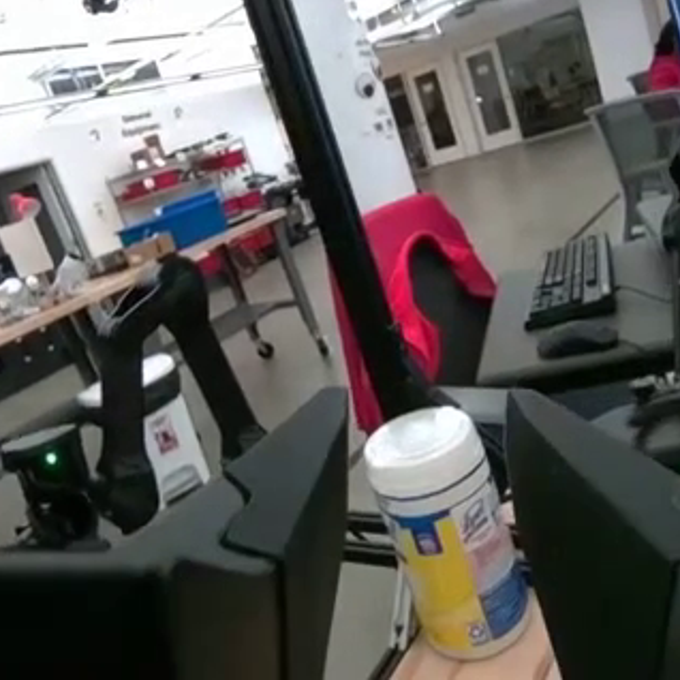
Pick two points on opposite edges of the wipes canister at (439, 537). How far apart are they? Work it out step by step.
Physical size ≈ 9.5 cm
Endpoints: (397, 552), (499, 518)
Size in the image = sqrt((499 - 397)^2 + (552 - 518)^2) = 108 px
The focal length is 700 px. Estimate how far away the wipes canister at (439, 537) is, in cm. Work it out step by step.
Distance = focal length * physical size / size in the image = 700 * 9.5 / 108 = 61.6 cm
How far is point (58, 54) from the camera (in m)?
4.69
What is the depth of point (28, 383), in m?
3.47
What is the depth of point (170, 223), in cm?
359.5
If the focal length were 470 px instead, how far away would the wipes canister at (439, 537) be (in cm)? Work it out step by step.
Distance = focal length * physical size / size in the image = 470 * 9.5 / 108 = 41.3 cm
